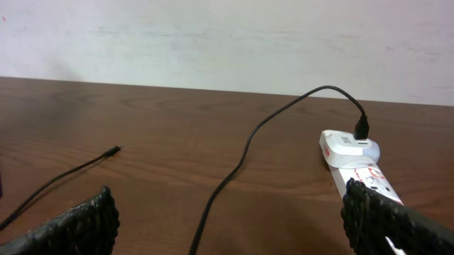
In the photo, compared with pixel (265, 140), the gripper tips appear lower.
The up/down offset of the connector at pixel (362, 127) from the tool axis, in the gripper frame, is 6.3cm down.
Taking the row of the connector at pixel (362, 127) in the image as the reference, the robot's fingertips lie below it.
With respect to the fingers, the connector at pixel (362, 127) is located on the right.
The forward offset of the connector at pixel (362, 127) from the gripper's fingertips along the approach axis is 21.9cm.
